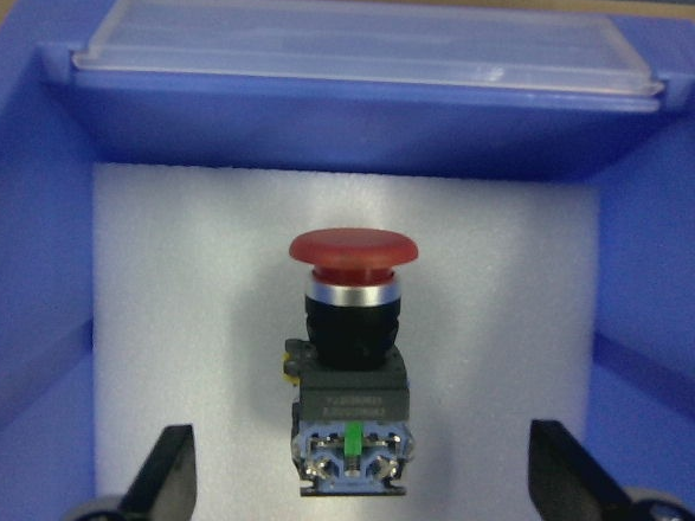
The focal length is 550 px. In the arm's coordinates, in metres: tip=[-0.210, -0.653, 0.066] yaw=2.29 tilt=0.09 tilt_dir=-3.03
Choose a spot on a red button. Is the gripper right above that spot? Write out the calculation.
Red button: pixel (346, 255)
Spot straight below the gripper: (359, 435)
Offset right in the picture ≈ -0.003 m
Offset up in the picture ≈ 0.053 m
Picture right, in the arm's axes = (cos(yaw), sin(yaw)) = (cos(2.29), sin(2.29)) = (-0.659, 0.752)
Picture up, in the arm's axes = (-sin(yaw), cos(yaw)) = (-0.752, -0.659)
Move = offset right × picture right + offset up × picture up = -0.003 × (-0.659, 0.752) + 0.053 × (-0.752, -0.659) = (-0.038, -0.037) m
Target = tip + move = (-0.210, -0.653) + (-0.038, -0.037) = (-0.248, -0.690) m
Distance to move = √((-0.038)² + (-0.037)²) = 0.053 m
Lined up (within 0.02 m)? 0.053 ≥ 0.02, so no
